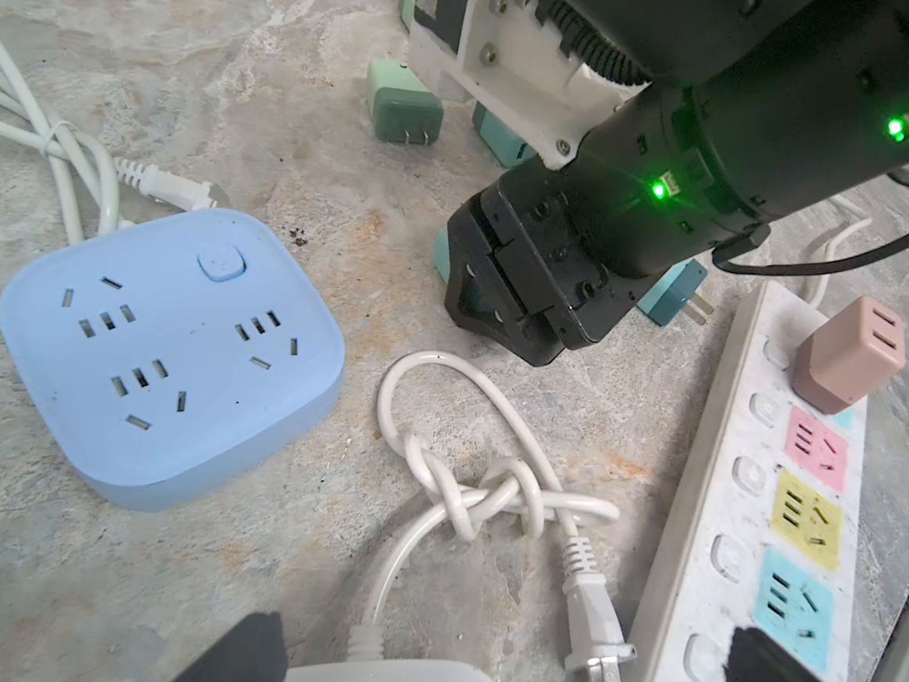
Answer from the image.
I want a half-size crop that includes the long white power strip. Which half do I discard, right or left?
left
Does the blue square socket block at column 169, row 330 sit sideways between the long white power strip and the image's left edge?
yes
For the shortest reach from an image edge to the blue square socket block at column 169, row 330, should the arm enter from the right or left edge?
left
